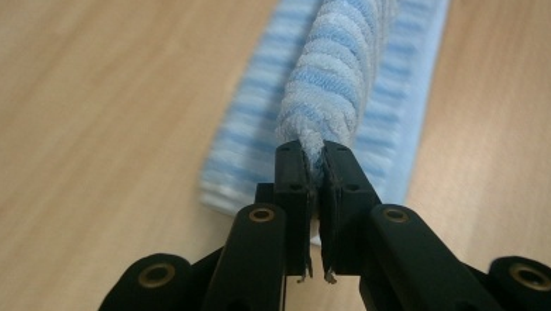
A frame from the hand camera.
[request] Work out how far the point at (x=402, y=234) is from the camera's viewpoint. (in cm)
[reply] ~6.8 cm
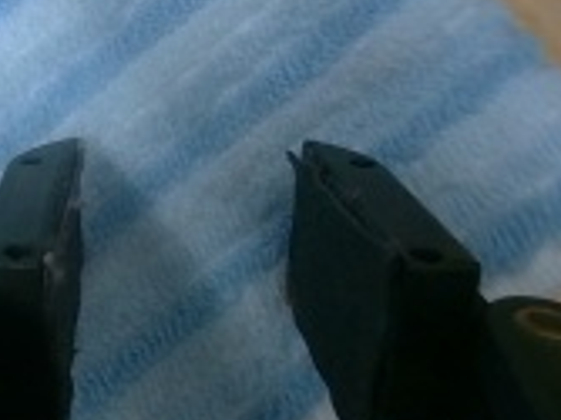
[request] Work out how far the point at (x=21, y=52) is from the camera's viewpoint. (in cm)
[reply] ~12.6 cm
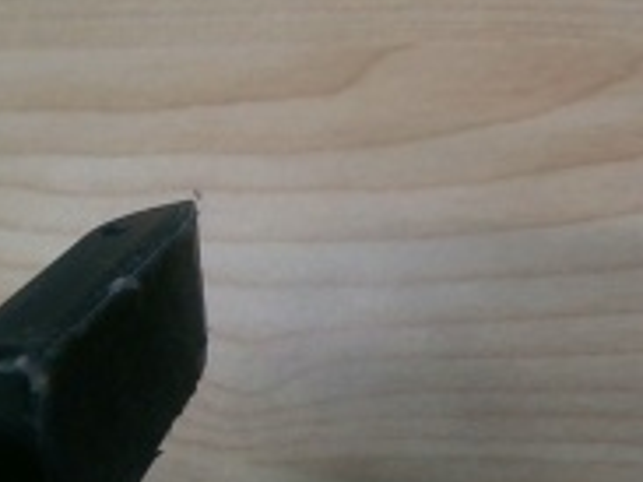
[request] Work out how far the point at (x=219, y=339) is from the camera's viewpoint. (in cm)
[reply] ~13.3 cm
